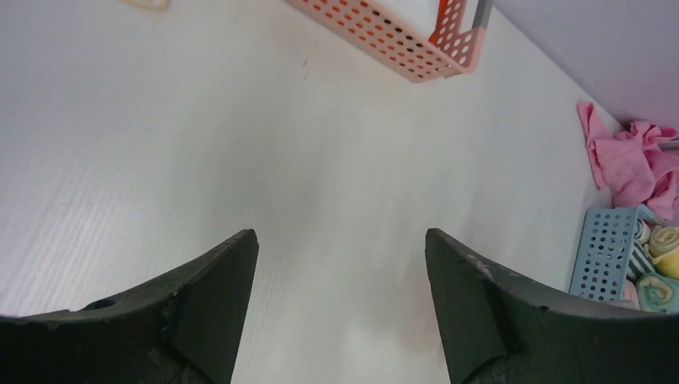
Operator: What's nearer the camera in this picture, the spot at (546, 166) or the spot at (488, 286)?
Robot: The spot at (488, 286).
Operator: Please report the distance between the lens and the spot at (549, 18).
Robot: Around 52.7 cm.
Operator: Where along the depth axis is the spot at (353, 131), counting from the camera?
Robot: Around 40.2 cm.
Operator: What is the depth value of the spot at (620, 62)?
Robot: Around 57.1 cm.
Operator: Measure how far the spot at (549, 18) and the spot at (646, 94) are from each other.
Robot: Around 27.0 cm.
